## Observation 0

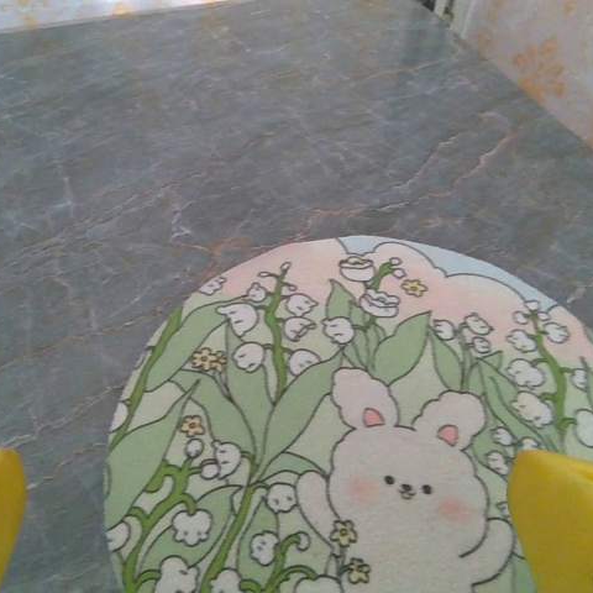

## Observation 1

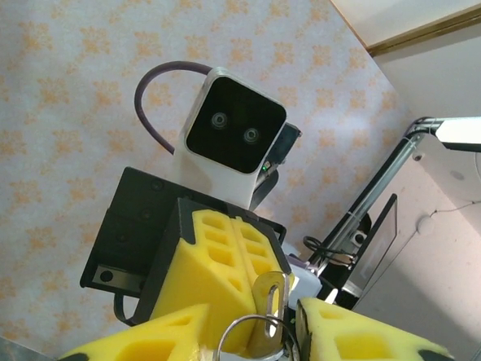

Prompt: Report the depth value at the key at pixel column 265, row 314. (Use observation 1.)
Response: around 9.7 cm

